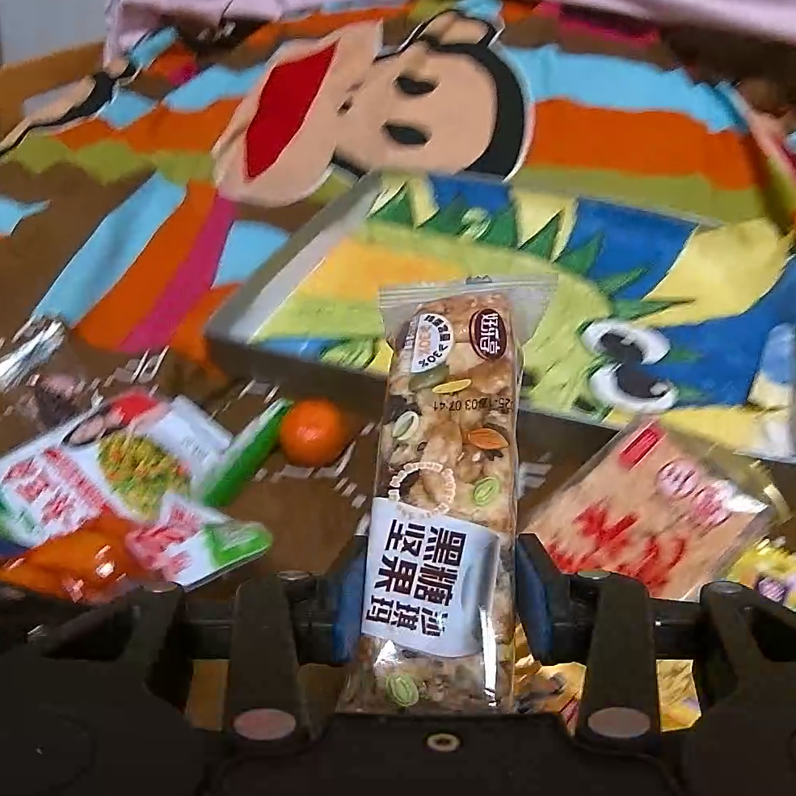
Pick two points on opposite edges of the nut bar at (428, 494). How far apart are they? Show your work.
Actual size: about 3.1 cm
Edge pixels: (373, 490), (514, 502)
Size in the image = sqrt((514 - 373)^2 + (502 - 490)^2) = 142 px
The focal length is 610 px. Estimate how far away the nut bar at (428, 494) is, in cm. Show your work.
Depth = focal length * actual size / size in the image = 610 * 3.1 / 142 = 13.3 cm
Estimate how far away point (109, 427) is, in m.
0.278
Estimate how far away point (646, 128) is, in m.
0.522
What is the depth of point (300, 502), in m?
0.275
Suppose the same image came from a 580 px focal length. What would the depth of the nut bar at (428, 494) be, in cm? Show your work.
Depth = focal length * actual size / size in the image = 580 * 3.1 / 142 = 12.7 cm
